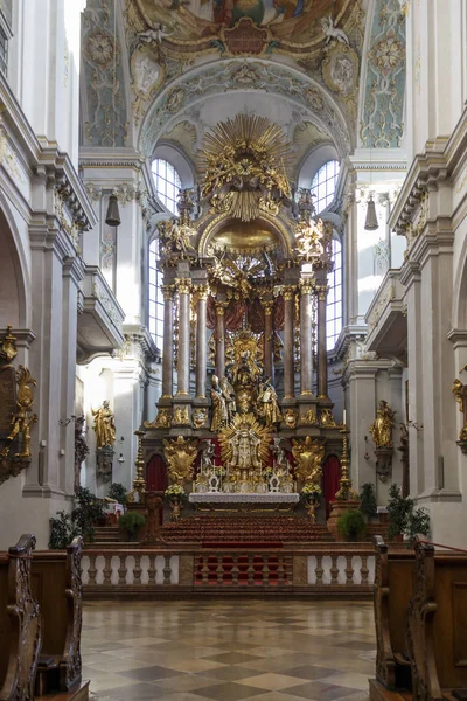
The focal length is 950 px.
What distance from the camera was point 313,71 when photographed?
89.7 feet

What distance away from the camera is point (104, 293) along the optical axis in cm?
2070

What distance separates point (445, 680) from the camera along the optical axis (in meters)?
5.92

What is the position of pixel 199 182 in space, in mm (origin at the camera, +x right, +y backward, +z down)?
(-1147, -31734, -5578)

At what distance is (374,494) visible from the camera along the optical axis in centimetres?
2448

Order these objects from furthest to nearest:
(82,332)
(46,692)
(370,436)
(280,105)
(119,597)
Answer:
(280,105)
(370,436)
(82,332)
(119,597)
(46,692)

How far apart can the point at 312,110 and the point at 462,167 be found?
15.7m

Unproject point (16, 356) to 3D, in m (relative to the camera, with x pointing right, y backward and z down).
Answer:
(-3.06, -13.46, 0.09)

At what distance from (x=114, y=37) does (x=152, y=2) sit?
140 centimetres

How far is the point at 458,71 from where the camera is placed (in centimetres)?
1467

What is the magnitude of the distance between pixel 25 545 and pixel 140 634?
4.74 m

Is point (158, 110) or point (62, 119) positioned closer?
point (62, 119)

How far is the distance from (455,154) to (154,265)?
18320mm

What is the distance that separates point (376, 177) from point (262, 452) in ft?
27.0

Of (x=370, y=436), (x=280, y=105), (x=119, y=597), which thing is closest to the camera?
(x=119, y=597)

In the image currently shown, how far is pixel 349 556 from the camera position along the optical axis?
46.2 ft

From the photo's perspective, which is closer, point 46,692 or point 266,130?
point 46,692

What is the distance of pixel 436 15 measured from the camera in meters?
15.1

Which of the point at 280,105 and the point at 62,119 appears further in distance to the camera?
the point at 280,105

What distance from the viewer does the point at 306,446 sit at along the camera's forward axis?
25984 mm

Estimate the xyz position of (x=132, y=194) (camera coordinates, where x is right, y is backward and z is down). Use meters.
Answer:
(-2.80, -26.47, -4.33)

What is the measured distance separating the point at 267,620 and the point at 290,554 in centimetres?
297

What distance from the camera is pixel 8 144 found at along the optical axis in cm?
1276
